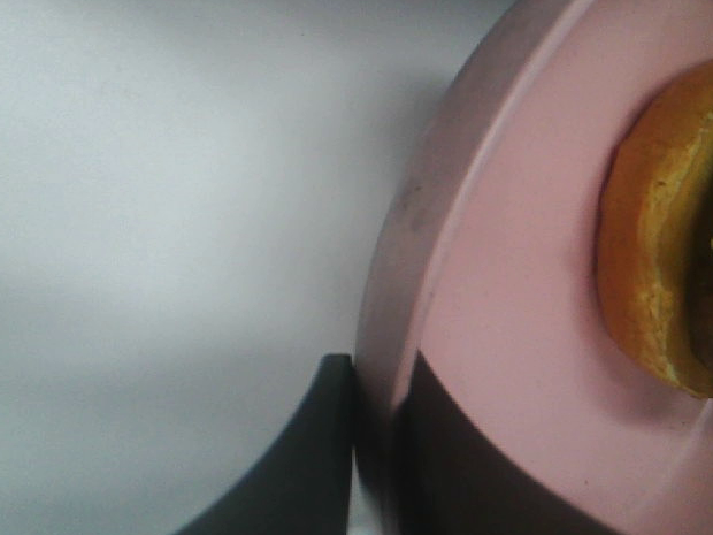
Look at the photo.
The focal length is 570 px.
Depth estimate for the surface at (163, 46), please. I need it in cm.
18.0 centimeters
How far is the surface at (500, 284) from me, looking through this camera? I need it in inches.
5.2 inches
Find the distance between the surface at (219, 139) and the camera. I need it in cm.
19.5 centimeters
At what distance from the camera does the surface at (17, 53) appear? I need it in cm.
16.0 centimeters
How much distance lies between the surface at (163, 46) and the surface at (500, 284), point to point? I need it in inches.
5.1 inches
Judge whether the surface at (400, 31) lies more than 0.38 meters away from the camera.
No
